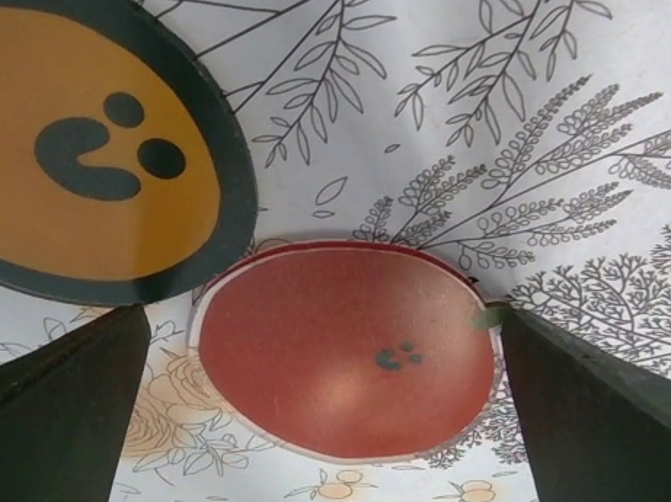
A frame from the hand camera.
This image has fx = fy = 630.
my fingertips and the red coaster at pixel column 348, row 360: how far apart, in centimeters? A rough figure will do. Write numbers in words. Two centimetres
